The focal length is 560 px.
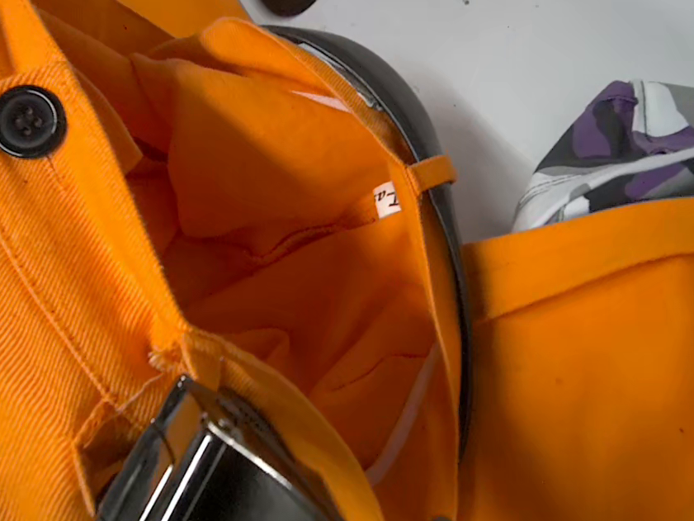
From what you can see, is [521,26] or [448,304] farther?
[521,26]

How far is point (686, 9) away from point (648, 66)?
0.195 ft

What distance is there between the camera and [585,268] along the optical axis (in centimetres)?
23.0

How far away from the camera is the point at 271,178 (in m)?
0.242

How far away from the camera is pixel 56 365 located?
0.116m

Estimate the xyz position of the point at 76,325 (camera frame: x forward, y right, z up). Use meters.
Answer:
(0.120, -0.060, -0.013)

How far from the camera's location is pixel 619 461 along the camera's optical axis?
210mm

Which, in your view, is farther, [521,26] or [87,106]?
[521,26]

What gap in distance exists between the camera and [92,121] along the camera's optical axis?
12.7cm

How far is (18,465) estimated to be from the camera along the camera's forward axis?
0.369ft

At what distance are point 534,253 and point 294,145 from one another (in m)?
0.111

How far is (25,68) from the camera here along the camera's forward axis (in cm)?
13.2

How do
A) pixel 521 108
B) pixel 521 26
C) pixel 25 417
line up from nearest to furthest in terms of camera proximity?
pixel 25 417
pixel 521 108
pixel 521 26

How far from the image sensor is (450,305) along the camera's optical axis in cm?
21.8

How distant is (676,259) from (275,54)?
173mm

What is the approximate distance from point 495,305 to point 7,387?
0.186 metres

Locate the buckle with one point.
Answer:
[181, 498]

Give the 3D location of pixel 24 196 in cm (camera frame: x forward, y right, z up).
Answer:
(12.4, -7.5, 1.4)
